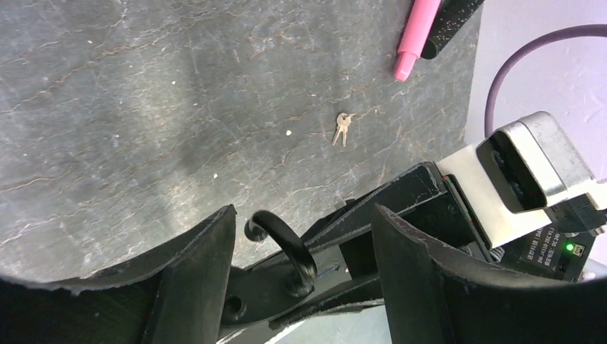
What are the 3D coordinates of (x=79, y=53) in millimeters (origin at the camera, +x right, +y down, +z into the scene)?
(-165, -86, 221)

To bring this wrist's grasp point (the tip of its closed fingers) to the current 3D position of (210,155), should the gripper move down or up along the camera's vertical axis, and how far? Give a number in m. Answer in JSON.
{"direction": "up", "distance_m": 0.036}

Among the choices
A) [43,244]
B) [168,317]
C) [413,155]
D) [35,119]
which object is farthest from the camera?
[413,155]

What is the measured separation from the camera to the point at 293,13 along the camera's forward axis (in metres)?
0.323

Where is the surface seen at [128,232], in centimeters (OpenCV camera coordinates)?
(-16.1, 5.3, 27.5)

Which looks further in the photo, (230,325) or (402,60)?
(402,60)

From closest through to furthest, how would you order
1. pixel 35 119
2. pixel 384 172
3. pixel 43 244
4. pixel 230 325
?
1. pixel 230 325
2. pixel 35 119
3. pixel 43 244
4. pixel 384 172

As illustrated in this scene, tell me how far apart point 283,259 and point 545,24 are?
65.4cm

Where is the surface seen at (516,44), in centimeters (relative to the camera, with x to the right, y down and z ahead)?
(39.8, -24.8, 58.8)

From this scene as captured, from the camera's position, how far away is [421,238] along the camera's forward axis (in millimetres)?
101

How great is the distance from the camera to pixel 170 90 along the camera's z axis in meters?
0.267

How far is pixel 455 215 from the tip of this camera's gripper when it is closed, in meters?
0.091

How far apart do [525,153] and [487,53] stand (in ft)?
1.955

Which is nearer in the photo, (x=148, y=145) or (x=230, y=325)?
(x=230, y=325)

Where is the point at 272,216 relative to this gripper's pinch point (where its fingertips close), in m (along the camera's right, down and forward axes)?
(-0.013, 0.000, -0.017)

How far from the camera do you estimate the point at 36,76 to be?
0.210m

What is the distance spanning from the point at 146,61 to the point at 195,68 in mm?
40

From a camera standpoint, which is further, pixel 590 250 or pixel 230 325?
pixel 590 250

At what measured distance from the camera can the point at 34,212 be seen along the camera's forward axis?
0.228 m

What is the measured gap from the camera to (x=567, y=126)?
0.570m

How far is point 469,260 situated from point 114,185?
270 mm

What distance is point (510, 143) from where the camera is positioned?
5.72 inches

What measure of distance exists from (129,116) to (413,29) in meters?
0.373

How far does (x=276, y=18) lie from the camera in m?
0.313

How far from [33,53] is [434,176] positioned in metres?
0.270

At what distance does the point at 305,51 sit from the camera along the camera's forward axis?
0.345m

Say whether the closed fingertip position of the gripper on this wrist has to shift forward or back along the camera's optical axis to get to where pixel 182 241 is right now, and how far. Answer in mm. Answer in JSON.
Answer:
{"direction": "back", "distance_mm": 51}
